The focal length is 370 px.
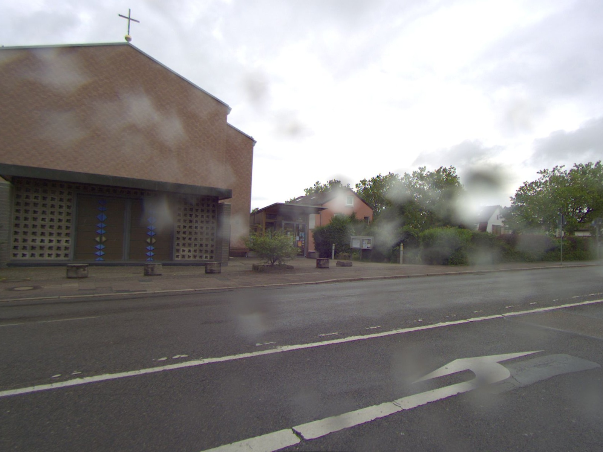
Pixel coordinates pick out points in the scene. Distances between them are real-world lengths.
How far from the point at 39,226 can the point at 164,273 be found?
7.74m

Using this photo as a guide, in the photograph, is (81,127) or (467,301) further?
(81,127)

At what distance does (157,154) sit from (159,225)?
5.47 metres

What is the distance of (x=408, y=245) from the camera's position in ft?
75.9

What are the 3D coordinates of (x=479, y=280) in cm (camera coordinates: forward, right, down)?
(1245, 609, 178)

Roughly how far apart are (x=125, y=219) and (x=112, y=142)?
5.53m

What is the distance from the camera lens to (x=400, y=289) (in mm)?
10141

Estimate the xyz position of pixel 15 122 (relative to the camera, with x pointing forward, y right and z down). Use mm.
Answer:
(19261, -14421, -4997)

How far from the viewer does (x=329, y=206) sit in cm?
5161

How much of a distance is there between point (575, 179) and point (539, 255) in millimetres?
30964

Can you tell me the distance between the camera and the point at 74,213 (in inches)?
687

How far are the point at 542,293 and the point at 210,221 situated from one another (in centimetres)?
1612

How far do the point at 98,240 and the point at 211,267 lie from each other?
287 inches

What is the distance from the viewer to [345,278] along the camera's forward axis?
1342 cm

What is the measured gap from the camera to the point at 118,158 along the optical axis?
2162cm

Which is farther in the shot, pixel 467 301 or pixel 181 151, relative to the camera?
pixel 181 151

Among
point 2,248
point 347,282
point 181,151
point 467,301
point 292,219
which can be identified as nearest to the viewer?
point 467,301

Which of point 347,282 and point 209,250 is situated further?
point 209,250

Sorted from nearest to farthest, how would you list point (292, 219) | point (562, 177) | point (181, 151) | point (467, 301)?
1. point (467, 301)
2. point (181, 151)
3. point (292, 219)
4. point (562, 177)

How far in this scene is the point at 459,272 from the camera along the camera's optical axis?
15930 mm

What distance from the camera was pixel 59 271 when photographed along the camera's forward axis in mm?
13711

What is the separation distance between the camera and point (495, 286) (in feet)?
34.4

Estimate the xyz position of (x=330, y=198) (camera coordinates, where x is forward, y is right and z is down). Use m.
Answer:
(51.69, 4.07, -3.70)
